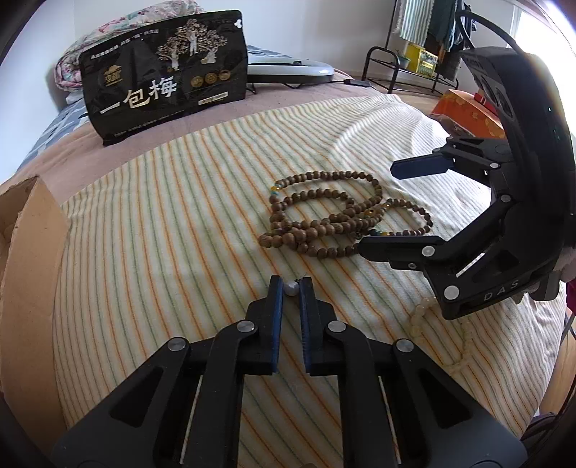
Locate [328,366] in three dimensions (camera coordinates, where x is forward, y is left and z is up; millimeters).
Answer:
(64, -13, -47)

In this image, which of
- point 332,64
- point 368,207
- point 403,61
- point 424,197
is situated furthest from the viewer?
point 332,64

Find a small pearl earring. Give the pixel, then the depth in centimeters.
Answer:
[292, 288], 12.0 centimeters

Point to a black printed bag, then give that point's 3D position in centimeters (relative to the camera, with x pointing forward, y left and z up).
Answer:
(166, 79), at (21.0, 16.0, 19.3)

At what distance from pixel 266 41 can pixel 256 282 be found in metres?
1.704

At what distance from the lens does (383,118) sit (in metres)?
0.280

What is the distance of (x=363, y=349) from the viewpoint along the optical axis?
2.50 inches

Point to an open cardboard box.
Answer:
(32, 281)

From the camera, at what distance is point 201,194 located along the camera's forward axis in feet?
0.535

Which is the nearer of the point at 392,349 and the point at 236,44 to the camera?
the point at 392,349

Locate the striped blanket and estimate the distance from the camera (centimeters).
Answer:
(173,230), 14.1 centimeters

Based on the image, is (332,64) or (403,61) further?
(332,64)

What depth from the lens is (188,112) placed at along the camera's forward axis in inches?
10.15

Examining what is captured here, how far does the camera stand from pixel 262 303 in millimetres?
99

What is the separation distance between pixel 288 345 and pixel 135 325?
0.297ft

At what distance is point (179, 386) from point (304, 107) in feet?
1.015

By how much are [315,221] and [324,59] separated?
6.417ft

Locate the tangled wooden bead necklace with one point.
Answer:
[324, 223]

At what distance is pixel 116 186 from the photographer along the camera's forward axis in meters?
0.163

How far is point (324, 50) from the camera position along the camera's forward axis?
1390 mm

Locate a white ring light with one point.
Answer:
(288, 67)

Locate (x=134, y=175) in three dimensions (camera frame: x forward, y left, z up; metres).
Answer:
(0.172, 0.149, 0.049)

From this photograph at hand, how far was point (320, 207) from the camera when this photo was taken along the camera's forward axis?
16.3 centimetres
